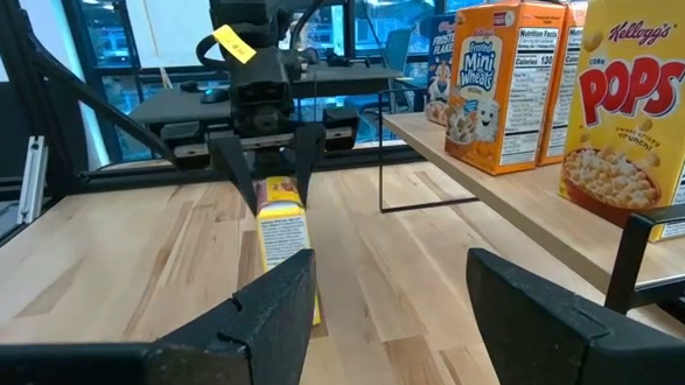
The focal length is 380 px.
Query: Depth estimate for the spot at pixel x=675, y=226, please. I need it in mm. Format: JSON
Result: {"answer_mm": 187}
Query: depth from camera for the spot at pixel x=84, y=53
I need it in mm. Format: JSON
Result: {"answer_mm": 3252}
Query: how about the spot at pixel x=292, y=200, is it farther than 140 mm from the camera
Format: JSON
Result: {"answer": true}
